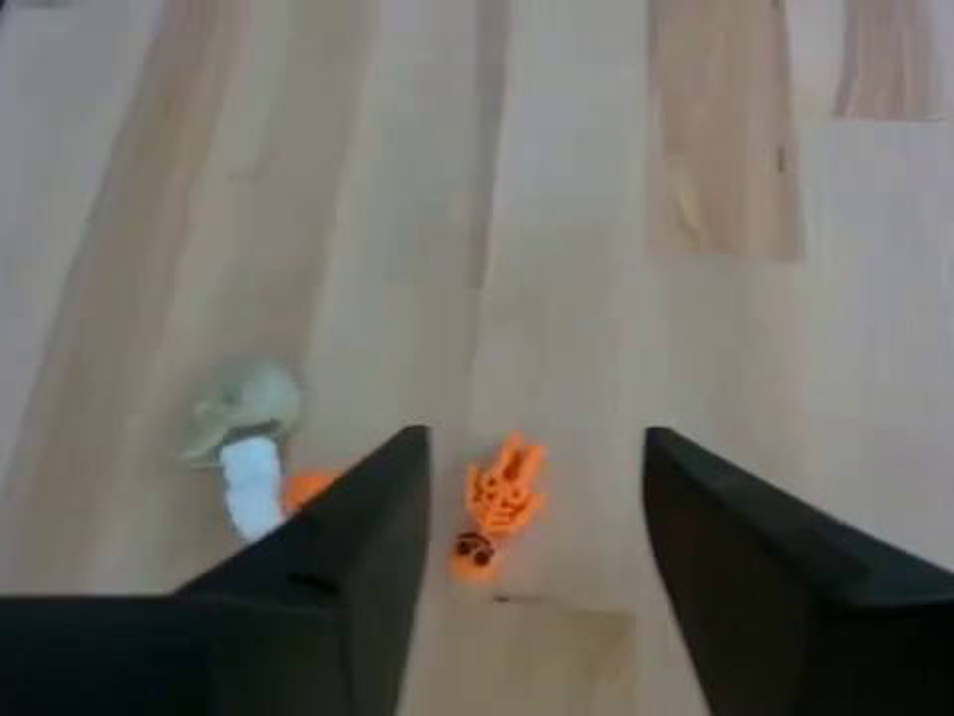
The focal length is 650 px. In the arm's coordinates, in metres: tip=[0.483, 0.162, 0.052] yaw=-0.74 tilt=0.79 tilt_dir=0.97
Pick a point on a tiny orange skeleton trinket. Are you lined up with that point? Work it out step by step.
Tiny orange skeleton trinket: at (503, 498)
Where the gripper would land if lowered straight down: (560, 518)
Error right in the image: about -0.013 m
Error up in the image: about 0.003 m
Image right, in the arm's axes = (cos(yaw), sin(yaw)) = (cos(-0.74), sin(-0.74)) = (0.738, -0.674)
Image up, in the arm's axes = (-sin(yaw), cos(yaw)) = (0.674, 0.738)
Move = error right * image right + error up * image up = -0.013 * (0.738, -0.674) + 0.003 * (0.674, 0.738) = (-0.008, 0.011) m
Target = tip + move = (0.483, 0.162) + (-0.008, 0.011) = (0.475, 0.173) m
Distance to move = sqrt((-0.008)^2 + 0.011^2) = 0.014 m
Lined up (within 0.02 m)? 0.014 < 0.02, so yes
